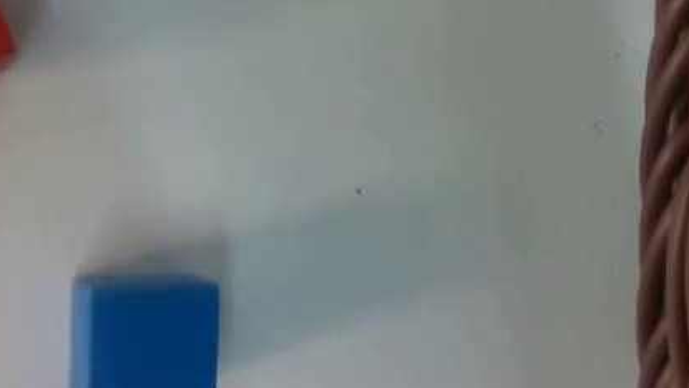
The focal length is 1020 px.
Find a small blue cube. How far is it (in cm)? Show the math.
Position in the image: (143, 330)
Opposite edges: (72, 345), (217, 345)
Apparent span = 217 - 72 = 145 px
Actual span ≈ 3.3 cm
Distance = focal length · actual span / apparent span = 1020 · 3.3 / 145 = 23.2 cm
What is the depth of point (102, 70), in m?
0.257
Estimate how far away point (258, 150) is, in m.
0.273
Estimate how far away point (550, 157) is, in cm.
31.2
